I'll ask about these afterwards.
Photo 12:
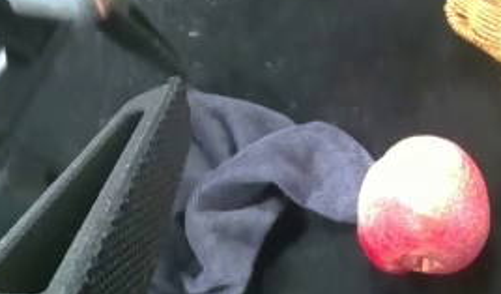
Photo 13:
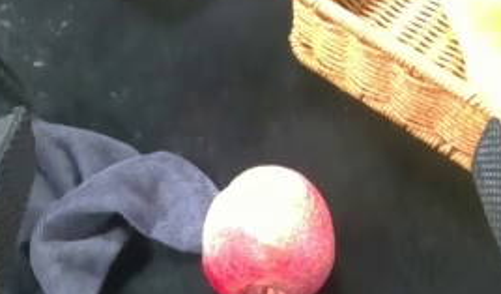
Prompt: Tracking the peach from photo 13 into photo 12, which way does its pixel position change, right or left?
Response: right

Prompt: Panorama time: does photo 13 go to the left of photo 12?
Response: no

